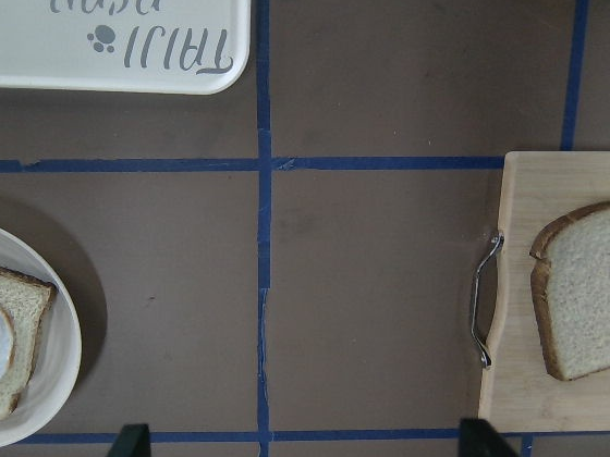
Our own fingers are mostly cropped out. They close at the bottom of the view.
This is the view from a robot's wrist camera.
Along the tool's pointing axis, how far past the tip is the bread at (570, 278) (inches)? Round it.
9 inches

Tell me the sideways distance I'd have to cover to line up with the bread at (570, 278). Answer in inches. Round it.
right: 9 inches

